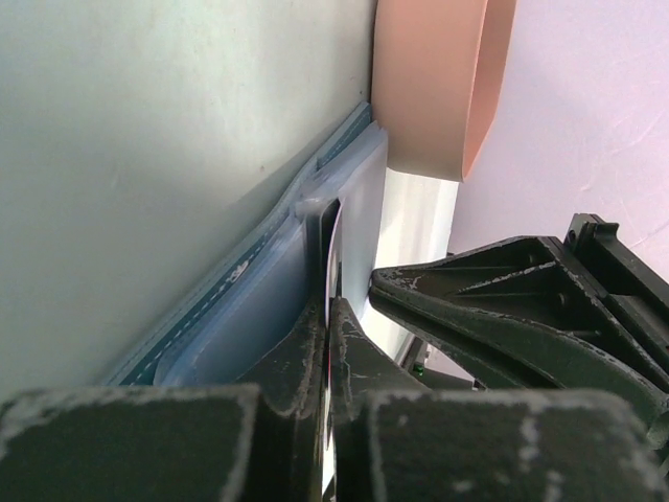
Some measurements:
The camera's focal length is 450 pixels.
I'd like the distance from the camera to pixel [195, 402]. In cm, please.
=> About 3.3 centimeters
Camera-to-pixel [479, 364] range? In cm, please.
=> About 18.7 centimeters
What is the true 3D distance from pixel [507, 99] to pixel [120, 291]? In cm, please.
=> About 63.5 centimeters
